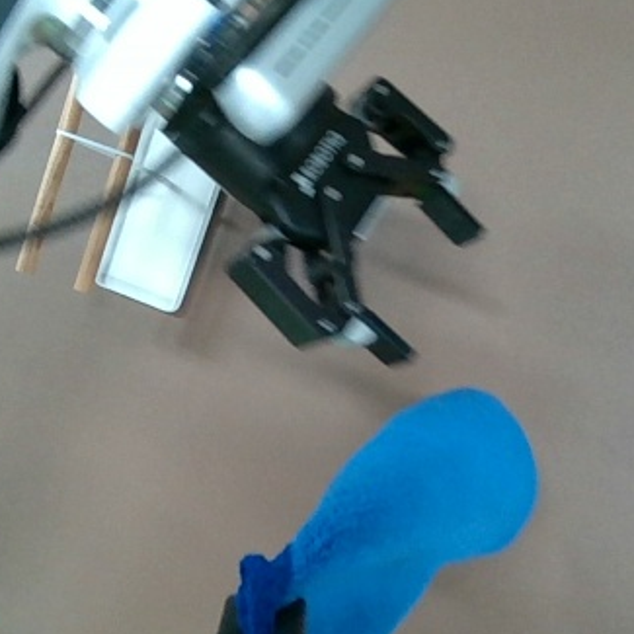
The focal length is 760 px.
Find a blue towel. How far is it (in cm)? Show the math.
Pixel: (441, 490)
Endpoints: (327, 492), (417, 599)
Apparent size = √((417 - 327)² + (599 - 492)²) = 140 px
Physical size ≈ 3.4 cm
Distance = focal length × physical size / apparent size = 760 × 3.4 / 140 = 18.5 cm
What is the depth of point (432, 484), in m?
0.198
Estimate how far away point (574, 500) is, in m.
0.545
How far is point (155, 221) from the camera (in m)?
0.726
